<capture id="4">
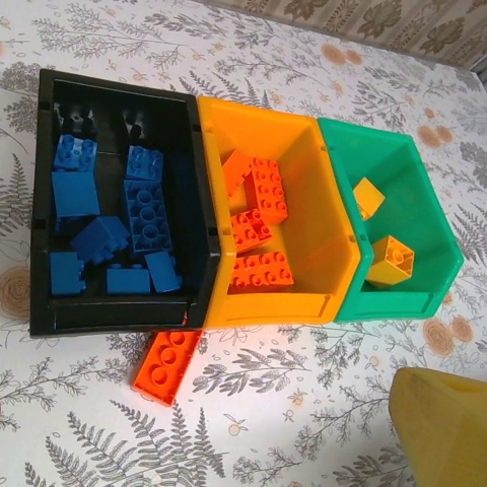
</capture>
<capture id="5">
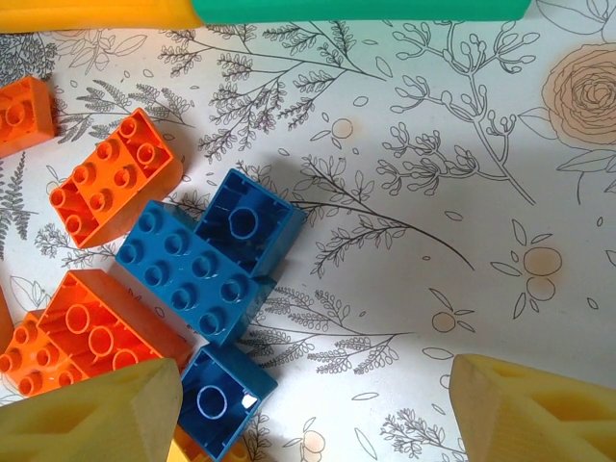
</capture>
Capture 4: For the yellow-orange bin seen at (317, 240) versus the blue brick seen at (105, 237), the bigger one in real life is the yellow-orange bin.
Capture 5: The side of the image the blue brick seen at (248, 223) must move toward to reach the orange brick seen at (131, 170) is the left.
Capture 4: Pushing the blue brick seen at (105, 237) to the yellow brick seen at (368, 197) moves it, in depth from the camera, farther
